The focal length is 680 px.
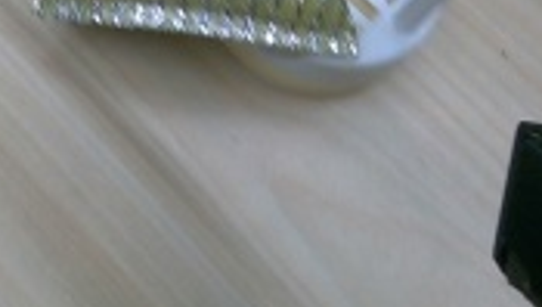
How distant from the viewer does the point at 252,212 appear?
209 mm

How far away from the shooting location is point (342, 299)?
0.209m

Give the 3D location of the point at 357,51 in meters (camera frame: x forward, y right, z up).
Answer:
(0.197, 0.023, 0.029)

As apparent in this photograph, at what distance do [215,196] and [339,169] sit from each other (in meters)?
0.040

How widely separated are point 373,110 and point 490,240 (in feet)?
0.171

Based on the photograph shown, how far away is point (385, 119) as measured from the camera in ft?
0.743

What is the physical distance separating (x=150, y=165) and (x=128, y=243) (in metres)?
0.024

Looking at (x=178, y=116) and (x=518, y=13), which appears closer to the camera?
(x=178, y=116)

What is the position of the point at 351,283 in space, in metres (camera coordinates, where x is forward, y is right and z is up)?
(0.211, 0.022, -0.038)

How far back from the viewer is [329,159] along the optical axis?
0.718 feet

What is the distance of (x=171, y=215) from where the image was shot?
20.3 cm

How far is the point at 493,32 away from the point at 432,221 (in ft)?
0.231

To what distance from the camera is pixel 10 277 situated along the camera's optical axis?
188 mm

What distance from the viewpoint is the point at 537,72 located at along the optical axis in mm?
243

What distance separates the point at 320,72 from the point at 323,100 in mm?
18

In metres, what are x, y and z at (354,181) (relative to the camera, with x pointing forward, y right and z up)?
(0.219, 0.024, -0.008)

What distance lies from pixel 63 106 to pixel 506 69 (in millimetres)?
146

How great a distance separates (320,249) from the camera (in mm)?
211

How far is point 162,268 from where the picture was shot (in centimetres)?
19.9
